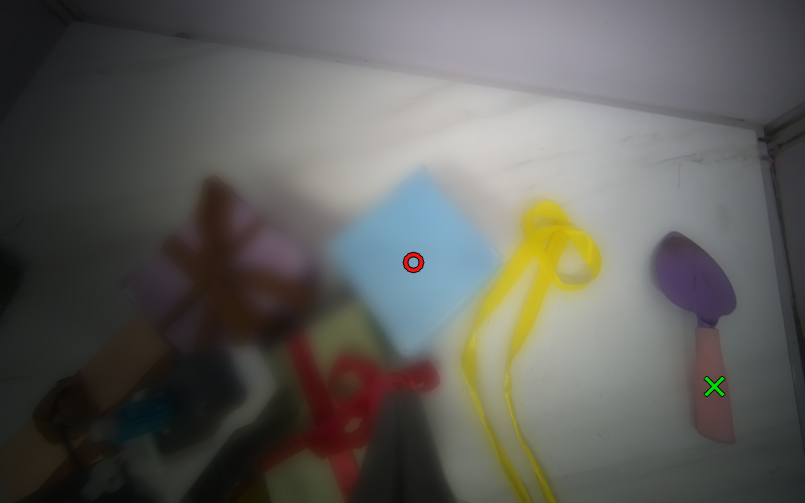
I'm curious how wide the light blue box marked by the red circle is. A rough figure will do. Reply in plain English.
Maybe 129 mm.
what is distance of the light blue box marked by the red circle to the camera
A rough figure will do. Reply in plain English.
About 276 mm.
